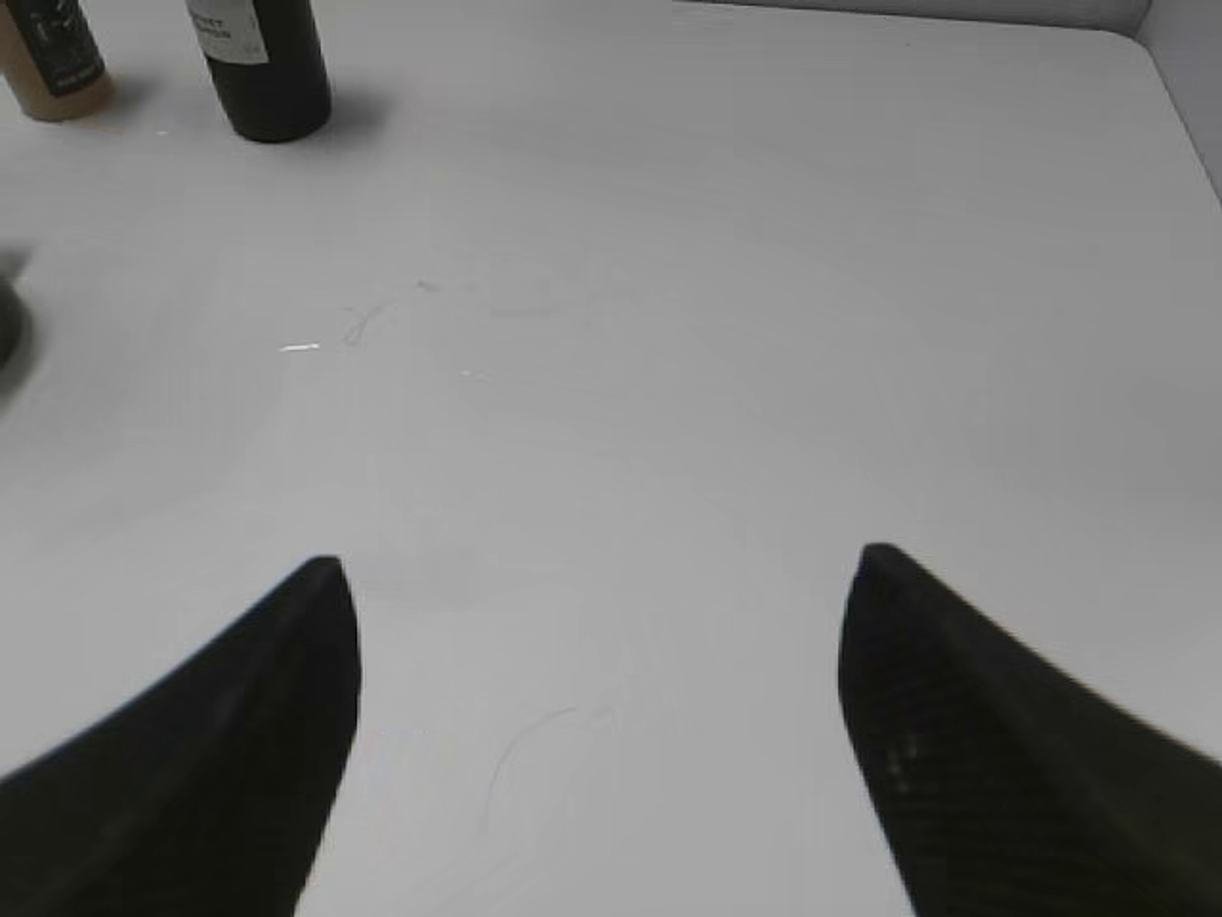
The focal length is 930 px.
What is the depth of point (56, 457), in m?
0.39
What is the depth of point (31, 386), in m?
0.41
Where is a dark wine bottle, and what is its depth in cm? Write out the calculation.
Position in the image: (260, 42)
Endpoints: (213, 76), (319, 50)
Size in the image = sqrt((319 - 213)^2 + (76 - 50)^2) = 109 px
Actual size: about 5.6 cm
Distance from the camera = focal length * actual size / size in the image = 930 * 5.6 / 109 = 47.8 cm
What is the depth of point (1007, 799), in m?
0.08
